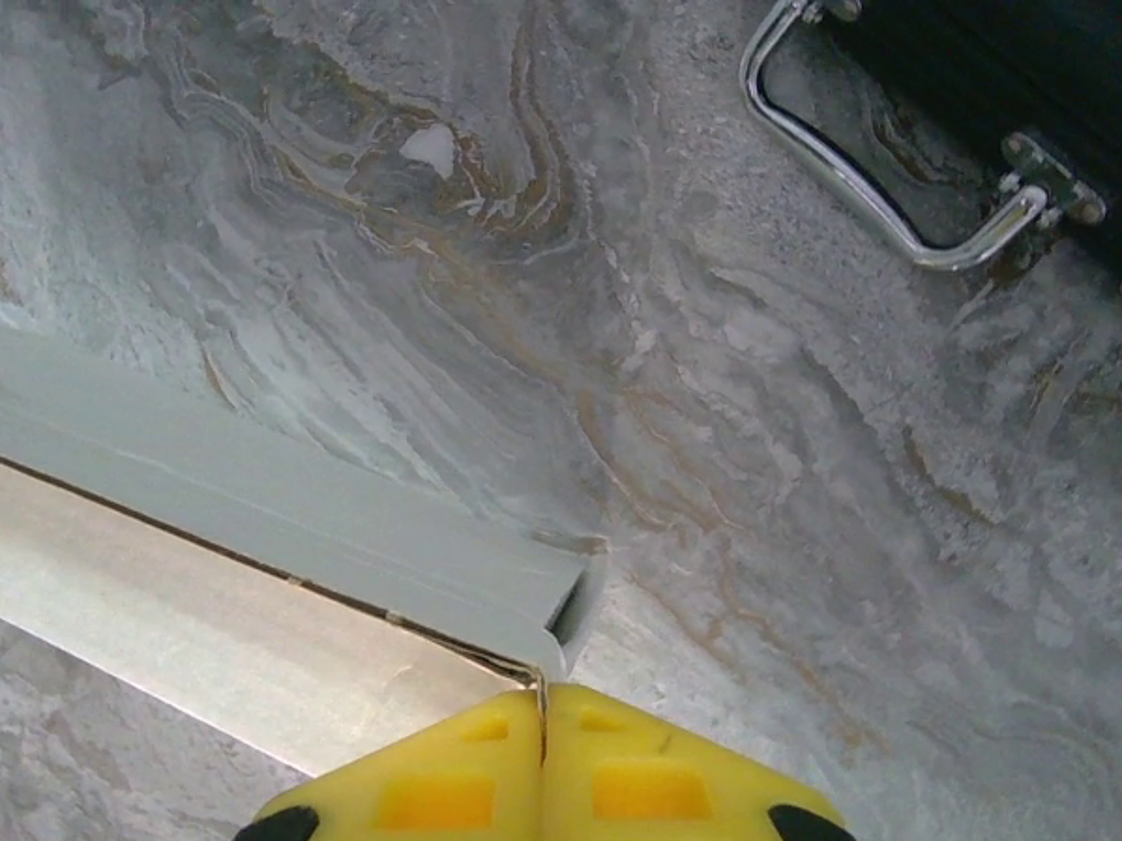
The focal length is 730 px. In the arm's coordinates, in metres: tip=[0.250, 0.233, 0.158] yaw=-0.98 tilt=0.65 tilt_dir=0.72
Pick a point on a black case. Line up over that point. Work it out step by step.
Black case: pixel (995, 66)
Going straight down, the gripper lands at: (584, 651)
Offset right in the picture: about 0.123 m
Offset up in the picture: about 0.161 m
Picture right, in the arm's axes = (cos(yaw), sin(yaw)) = (cos(-0.98), sin(-0.98)) = (0.557, -0.830)
Picture up, in the arm's axes = (-sin(yaw), cos(yaw)) = (0.830, 0.557)
Move = offset right * picture right + offset up * picture up = 0.123 * (0.557, -0.830) + 0.161 * (0.830, 0.557) = (0.202, -0.012) m
Goal = tip + move = (0.250, 0.233) + (0.202, -0.012) = (0.452, 0.221) m
Distance to move = sqrt(0.202^2 + (-0.012)^2) = 0.202 m
Already lined up (within 0.02 m)? 0.202 >= 0.02, so no
